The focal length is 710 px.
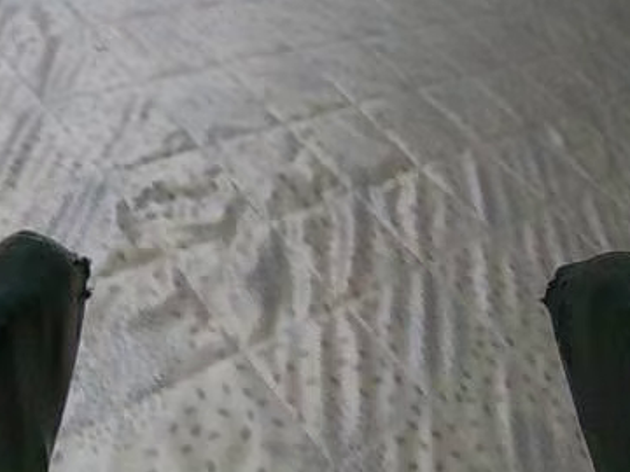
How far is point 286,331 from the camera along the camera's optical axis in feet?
1.664

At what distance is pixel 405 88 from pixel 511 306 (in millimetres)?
287

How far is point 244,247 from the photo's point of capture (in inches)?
21.59

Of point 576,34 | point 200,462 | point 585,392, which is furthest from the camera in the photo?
point 576,34

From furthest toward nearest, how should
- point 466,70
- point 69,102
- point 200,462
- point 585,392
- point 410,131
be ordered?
point 466,70, point 410,131, point 69,102, point 200,462, point 585,392

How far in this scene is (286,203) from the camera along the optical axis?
23.43 inches

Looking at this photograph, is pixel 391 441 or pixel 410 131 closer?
pixel 391 441

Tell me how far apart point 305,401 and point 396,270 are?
156 mm

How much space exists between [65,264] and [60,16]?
65.6 centimetres

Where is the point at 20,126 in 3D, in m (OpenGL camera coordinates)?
(-0.237, 0.088, -0.559)

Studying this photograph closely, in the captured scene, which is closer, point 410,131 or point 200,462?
point 200,462

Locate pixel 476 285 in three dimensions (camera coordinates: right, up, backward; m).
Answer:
(0.133, -0.041, -0.604)

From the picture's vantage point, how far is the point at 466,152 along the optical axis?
0.732 m

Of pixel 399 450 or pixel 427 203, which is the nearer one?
pixel 399 450

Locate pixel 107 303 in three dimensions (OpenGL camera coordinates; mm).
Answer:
(-140, -46, -475)

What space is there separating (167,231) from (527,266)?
318mm

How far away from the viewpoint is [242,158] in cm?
61.6

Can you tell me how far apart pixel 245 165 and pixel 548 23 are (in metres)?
0.595

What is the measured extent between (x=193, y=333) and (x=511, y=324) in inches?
10.33

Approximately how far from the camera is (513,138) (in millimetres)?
779

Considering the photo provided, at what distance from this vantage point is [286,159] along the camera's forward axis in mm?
633

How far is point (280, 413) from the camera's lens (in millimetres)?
462

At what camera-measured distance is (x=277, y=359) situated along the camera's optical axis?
0.488 meters
